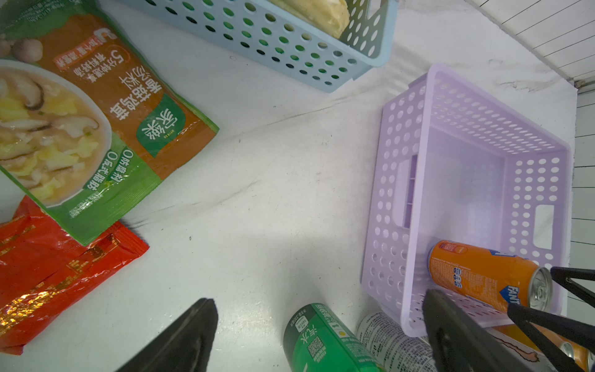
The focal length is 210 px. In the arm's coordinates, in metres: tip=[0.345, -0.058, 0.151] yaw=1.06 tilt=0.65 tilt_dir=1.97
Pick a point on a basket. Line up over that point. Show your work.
Basket: at (472, 176)
Going straight down, the gripper lands at: (253, 242)
Gap right in the picture ≈ 0.366 m
Gap up in the picture ≈ 0.075 m
Picture right, in the arm's axes = (cos(yaw), sin(yaw)) = (cos(1.06), sin(1.06)) = (0.489, 0.872)
Picture up, in the arm's axes = (-sin(yaw), cos(yaw)) = (-0.872, 0.489)
Move = gap right × picture right + gap up × picture up = 0.366 × (0.489, 0.872) + 0.075 × (-0.872, 0.489) = (0.114, 0.356) m
Goal = tip + move = (0.345, -0.058) + (0.114, 0.356) = (0.459, 0.298) m
Length of the move = √(0.114² + 0.356²) = 0.374 m
Lined up before the move (within 0.02 m)? 0.374 ≥ 0.02, so no
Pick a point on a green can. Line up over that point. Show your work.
Green can: at (321, 345)
Going straight down, the gripper lands at: (253, 242)
Gap right in the picture ≈ 0.047 m
Gap up in the picture ≈ -0.076 m
Picture right, in the arm's axes = (cos(yaw), sin(yaw)) = (cos(1.06), sin(1.06)) = (0.489, 0.872)
Picture up, in the arm's axes = (-sin(yaw), cos(yaw)) = (-0.872, 0.489)
Move = gap right × picture right + gap up × picture up = 0.047 × (0.489, 0.872) + (-0.076) × (-0.872, 0.489) = (0.089, 0.004) m
Goal = tip + move = (0.345, -0.058) + (0.089, 0.004) = (0.434, -0.054) m
Length of the move = √(0.089² + 0.004²) = 0.089 m
Lined up before the move (within 0.02 m)? 0.089 ≥ 0.02, so no
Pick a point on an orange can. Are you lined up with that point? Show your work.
Orange can: at (496, 278)
Going straight down, the gripper lands at: (253, 242)
Gap right in the picture ≈ 0.243 m
Gap up in the picture ≈ -0.039 m
Picture right, in the arm's axes = (cos(yaw), sin(yaw)) = (cos(1.06), sin(1.06)) = (0.489, 0.872)
Picture up, in the arm's axes = (-sin(yaw), cos(yaw)) = (-0.872, 0.489)
Move = gap right × picture right + gap up × picture up = 0.243 × (0.489, 0.872) + (-0.039) × (-0.872, 0.489) = (0.153, 0.193) m
Goal = tip + move = (0.345, -0.058) + (0.153, 0.193) = (0.498, 0.135) m
Length of the move = √(0.153² + 0.193²) = 0.246 m
Lined up (within 0.02 m)? 0.246 ≥ 0.02, so no
